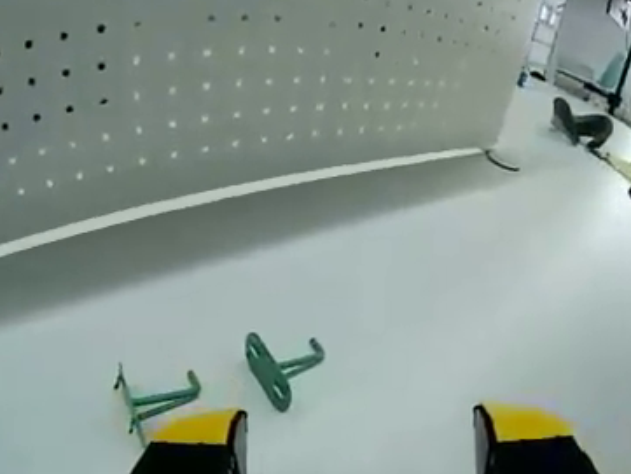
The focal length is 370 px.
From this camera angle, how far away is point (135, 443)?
147mm

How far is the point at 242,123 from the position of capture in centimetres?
28.7

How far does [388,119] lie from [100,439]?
36.7 cm

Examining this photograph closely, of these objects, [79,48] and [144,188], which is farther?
[144,188]

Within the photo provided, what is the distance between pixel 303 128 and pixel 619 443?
357mm

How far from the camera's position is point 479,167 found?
45.0 centimetres

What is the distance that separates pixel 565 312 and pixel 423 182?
8.08 inches

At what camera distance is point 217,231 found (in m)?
0.282

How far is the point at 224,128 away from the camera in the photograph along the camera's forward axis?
0.281 meters

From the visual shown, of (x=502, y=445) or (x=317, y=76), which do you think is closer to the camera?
(x=502, y=445)

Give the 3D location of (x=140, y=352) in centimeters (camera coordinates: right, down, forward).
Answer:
(-10.2, 6.6, 19.0)

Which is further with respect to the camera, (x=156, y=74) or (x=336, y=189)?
(x=336, y=189)

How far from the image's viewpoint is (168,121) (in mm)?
252

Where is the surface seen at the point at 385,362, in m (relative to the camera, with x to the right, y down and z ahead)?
(0.040, 0.074, 0.205)

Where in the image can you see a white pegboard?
(189,20)

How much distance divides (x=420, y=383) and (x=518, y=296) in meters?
0.127

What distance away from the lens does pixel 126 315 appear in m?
0.208

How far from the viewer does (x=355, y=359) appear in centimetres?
20.6
